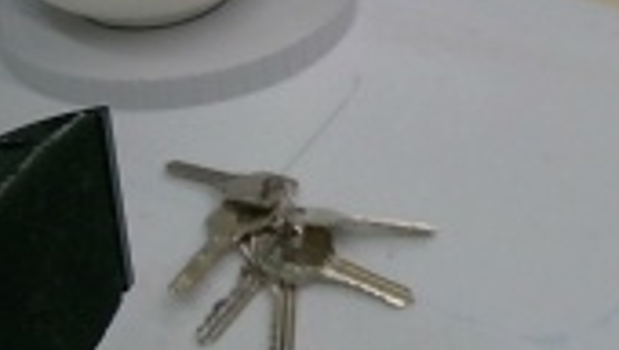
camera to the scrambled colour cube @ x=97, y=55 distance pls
scrambled colour cube not found
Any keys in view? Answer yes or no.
yes
